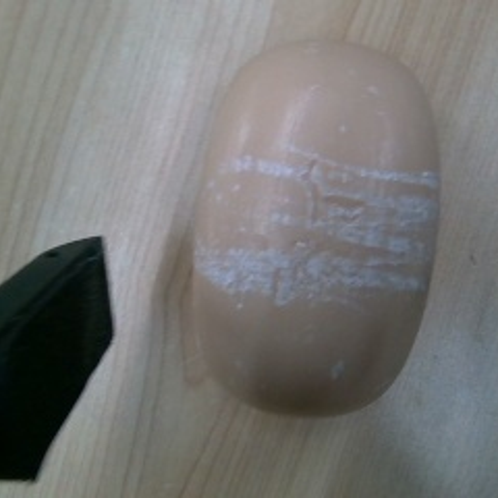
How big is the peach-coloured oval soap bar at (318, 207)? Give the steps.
Actual size ≈ 8.7 cm
Edge pixels: (290, 411), (342, 45)
Apparent size = √((342 − 290)² + (411 − 45)²) = 370 px
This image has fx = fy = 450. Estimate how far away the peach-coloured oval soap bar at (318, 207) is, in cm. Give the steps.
Depth = focal length × actual size / apparent size = 450 × 8.7 / 370 = 10.6 cm
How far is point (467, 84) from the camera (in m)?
0.123
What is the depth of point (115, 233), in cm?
12.7
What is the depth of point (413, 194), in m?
0.100
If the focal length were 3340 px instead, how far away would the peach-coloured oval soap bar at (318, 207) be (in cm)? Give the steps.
Depth = focal length × actual size / apparent size = 3340 × 8.7 / 370 = 78.5 cm
